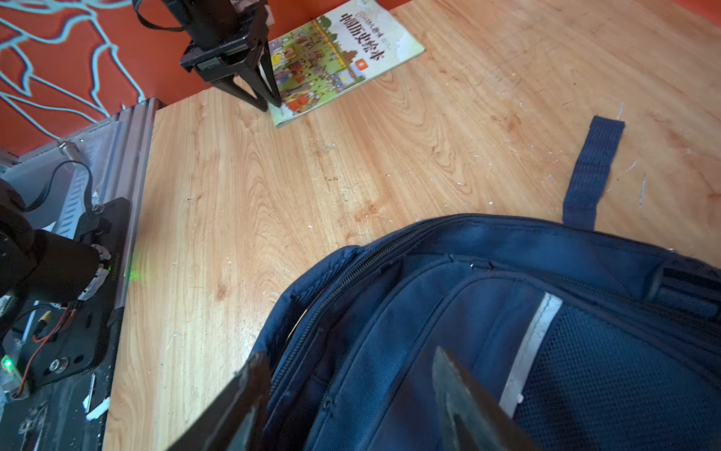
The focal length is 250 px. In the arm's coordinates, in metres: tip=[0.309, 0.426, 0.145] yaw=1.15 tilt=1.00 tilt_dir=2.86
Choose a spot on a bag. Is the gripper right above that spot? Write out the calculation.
Bag: pixel (449, 312)
Where the gripper would land: (375, 366)
Offset right in the image ≈ 0.049 m
Offset up in the image ≈ 0.026 m
Image right, in the arm's axes = (cos(yaw), sin(yaw)) = (cos(1.15), sin(1.15)) = (0.408, 0.913)
Image up, in the arm's axes = (-sin(yaw), cos(yaw)) = (-0.913, 0.408)
Move = offset right × image right + offset up × image up = 0.049 × (0.408, 0.913) + 0.026 × (-0.913, 0.408) = (-0.004, 0.055) m
Target = tip + move = (0.309, 0.426) + (-0.004, 0.055) = (0.305, 0.481) m
Length of the move = √((-0.004)² + 0.055²) = 0.055 m
Lined up (within 0.02 m)? 0.055 ≥ 0.02, so no
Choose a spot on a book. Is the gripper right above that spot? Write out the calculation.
Book: pixel (335, 54)
Where the gripper would land: (375, 366)
Offset right in the image ≈ -0.042 m
Offset up in the image ≈ 0.398 m
Image right, in the arm's axes = (cos(yaw), sin(yaw)) = (cos(1.15), sin(1.15)) = (0.408, 0.913)
Image up, in the arm's axes = (-sin(yaw), cos(yaw)) = (-0.913, 0.408)
Move = offset right × image right + offset up × image up = -0.042 × (0.408, 0.913) + 0.398 × (-0.913, 0.408) = (-0.381, 0.124) m
Target = tip + move = (0.309, 0.426) + (-0.381, 0.124) = (-0.072, 0.550) m
Length of the move = √((-0.381)² + 0.124²) = 0.401 m
Lined up (within 0.02 m)? 0.401 ≥ 0.02, so no
